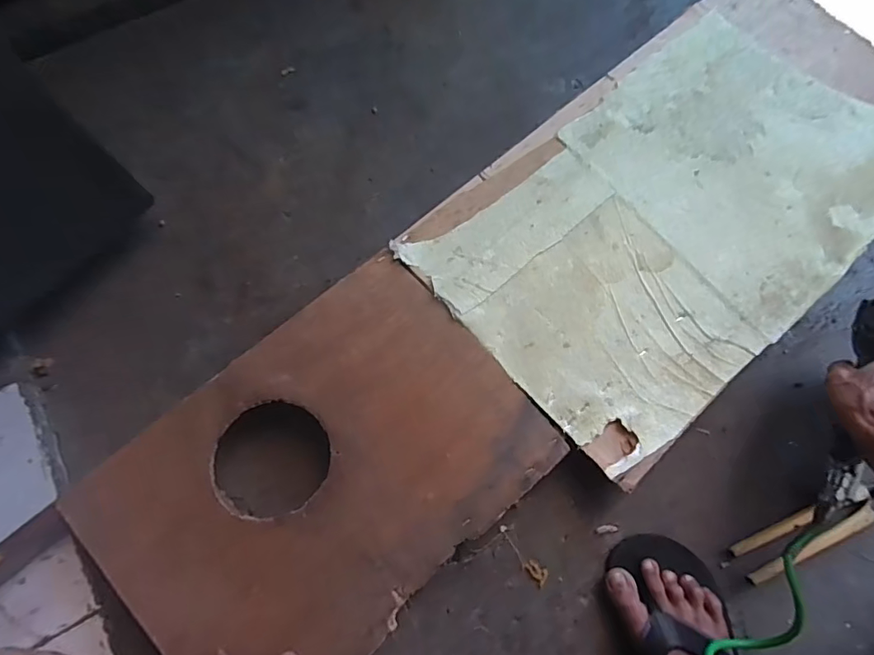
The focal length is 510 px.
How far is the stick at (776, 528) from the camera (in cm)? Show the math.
Edge pixels: (729, 555), (814, 512)
Real size ≈ 10.9 cm
Size in pixels = √((814 - 729)² + (555 - 512)²) = 95 px
Depth = focal length · real size / size in pixels = 510 · 10.9 / 95 = 58.5 cm
